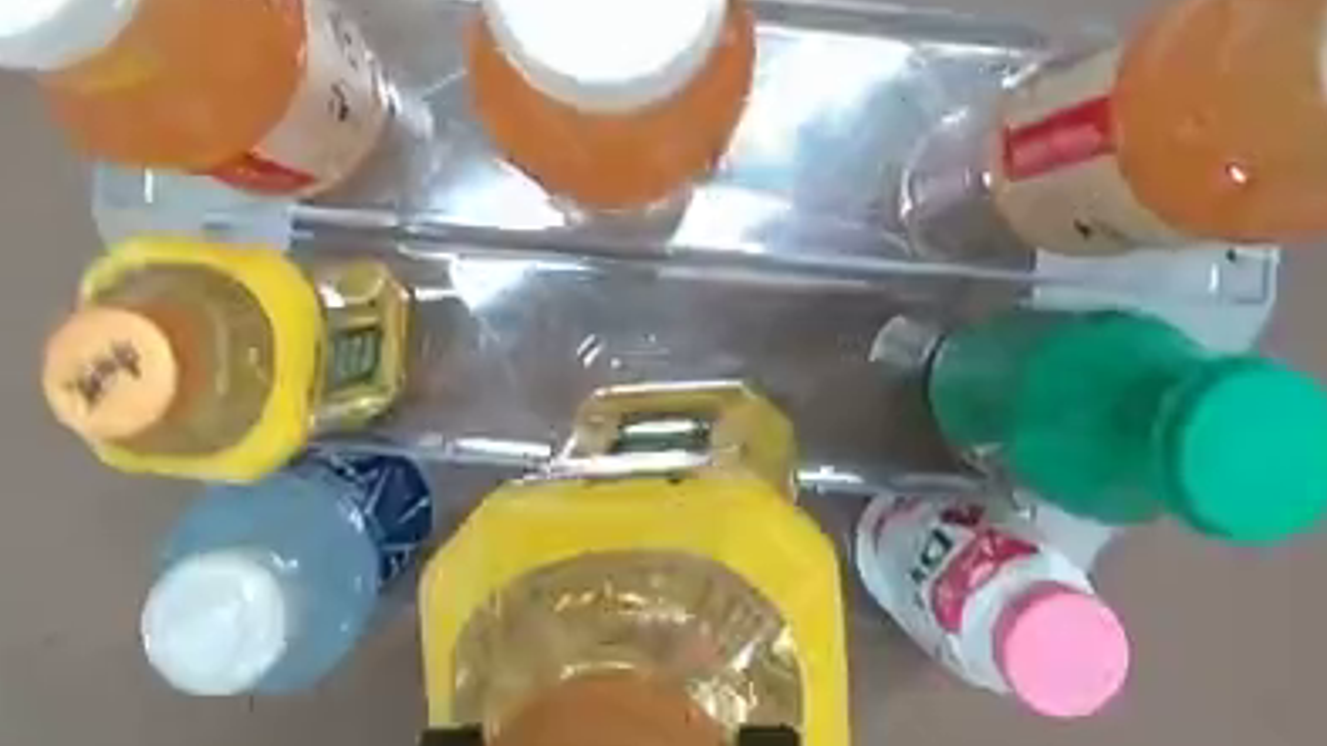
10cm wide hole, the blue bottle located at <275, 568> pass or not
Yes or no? yes
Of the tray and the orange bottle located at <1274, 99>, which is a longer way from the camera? tray
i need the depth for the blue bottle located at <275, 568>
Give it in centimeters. 37.2
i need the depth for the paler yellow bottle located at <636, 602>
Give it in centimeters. 16.5
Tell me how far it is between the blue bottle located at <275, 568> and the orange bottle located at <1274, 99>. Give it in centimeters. 28.5
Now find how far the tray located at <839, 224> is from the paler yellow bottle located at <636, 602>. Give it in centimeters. 25.3
